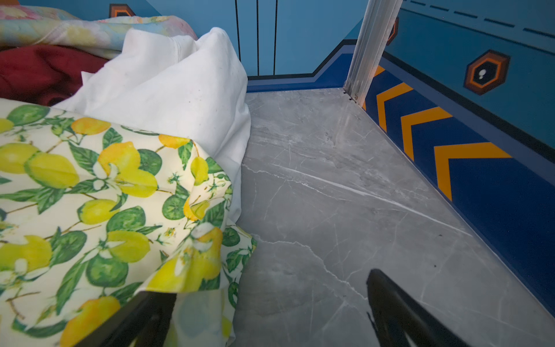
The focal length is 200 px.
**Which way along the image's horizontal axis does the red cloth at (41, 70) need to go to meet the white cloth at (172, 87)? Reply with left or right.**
right

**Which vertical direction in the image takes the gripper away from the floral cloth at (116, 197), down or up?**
down

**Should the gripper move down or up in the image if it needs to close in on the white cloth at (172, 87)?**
up

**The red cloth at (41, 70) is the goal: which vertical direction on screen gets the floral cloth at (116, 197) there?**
up

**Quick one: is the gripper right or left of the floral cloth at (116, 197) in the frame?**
right

